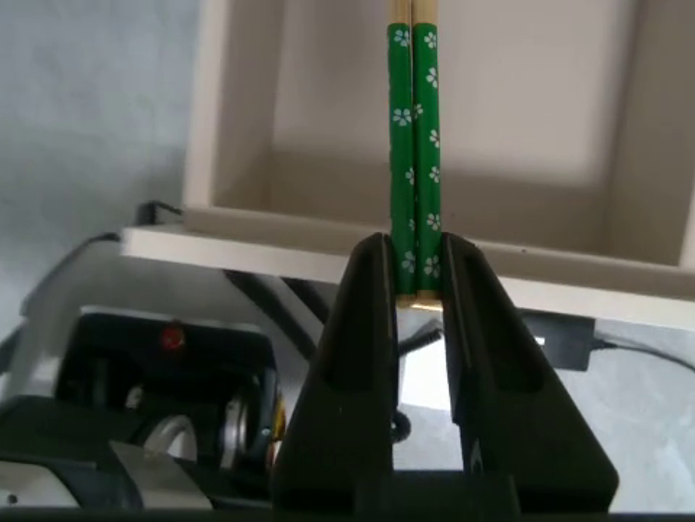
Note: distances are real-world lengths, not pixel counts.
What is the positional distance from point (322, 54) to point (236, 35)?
0.13 metres

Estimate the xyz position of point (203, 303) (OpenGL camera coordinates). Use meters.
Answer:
(-0.195, -0.059, -0.665)

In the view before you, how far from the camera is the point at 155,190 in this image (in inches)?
33.49

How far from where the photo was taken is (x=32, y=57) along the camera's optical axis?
0.85 meters

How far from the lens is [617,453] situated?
0.86m

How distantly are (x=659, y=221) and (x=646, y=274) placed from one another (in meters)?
0.07

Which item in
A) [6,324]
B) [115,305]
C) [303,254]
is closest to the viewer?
[303,254]

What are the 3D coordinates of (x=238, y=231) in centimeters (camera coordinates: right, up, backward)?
(-7.4, 2.0, -33.3)

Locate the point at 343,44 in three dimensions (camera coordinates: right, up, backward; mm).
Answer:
(-2, 202, -444)

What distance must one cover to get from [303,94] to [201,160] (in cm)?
16.3

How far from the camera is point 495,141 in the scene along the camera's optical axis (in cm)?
44.5

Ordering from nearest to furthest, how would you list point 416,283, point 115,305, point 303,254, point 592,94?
1. point 416,283
2. point 303,254
3. point 592,94
4. point 115,305

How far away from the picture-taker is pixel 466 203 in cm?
45.2

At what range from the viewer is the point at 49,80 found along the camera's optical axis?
33.42 inches

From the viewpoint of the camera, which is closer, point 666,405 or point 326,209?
point 326,209

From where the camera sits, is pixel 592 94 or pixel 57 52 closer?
pixel 592 94

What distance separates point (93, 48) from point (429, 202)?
0.90m

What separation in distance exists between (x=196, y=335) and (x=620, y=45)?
0.61 metres

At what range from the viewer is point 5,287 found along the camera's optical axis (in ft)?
3.09

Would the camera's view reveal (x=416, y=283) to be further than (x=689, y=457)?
No

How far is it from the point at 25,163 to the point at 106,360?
17.32 inches

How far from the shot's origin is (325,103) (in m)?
0.45

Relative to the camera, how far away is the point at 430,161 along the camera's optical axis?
0.424 ft
